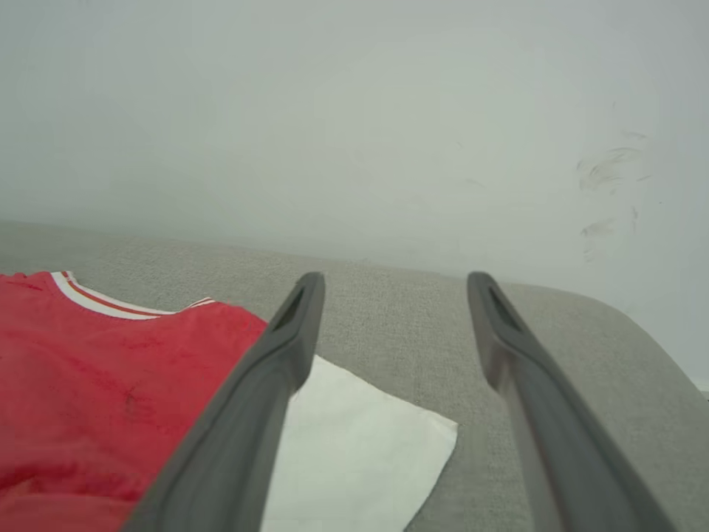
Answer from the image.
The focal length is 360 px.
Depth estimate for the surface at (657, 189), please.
48.5 centimeters

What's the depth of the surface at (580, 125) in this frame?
46.2 centimeters

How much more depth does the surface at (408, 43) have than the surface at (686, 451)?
22.5 centimeters

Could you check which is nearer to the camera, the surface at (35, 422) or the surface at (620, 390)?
the surface at (35, 422)

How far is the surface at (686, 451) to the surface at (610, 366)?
8.1 centimeters

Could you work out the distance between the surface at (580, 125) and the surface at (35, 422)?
61.5 centimeters

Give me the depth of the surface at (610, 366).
29.3 centimeters

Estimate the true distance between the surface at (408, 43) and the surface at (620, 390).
45.2 centimeters

